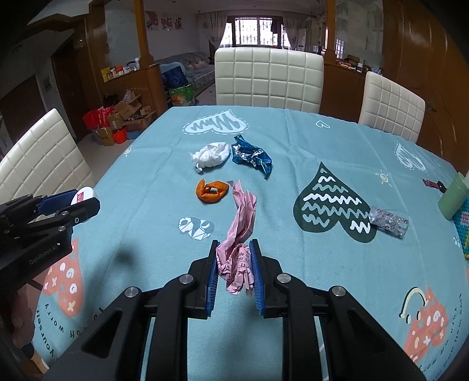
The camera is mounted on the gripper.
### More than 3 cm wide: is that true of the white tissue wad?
Yes.

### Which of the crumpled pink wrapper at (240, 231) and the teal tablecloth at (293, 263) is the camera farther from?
The teal tablecloth.

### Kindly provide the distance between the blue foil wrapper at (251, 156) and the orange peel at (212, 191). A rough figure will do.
Approx. 9 cm.

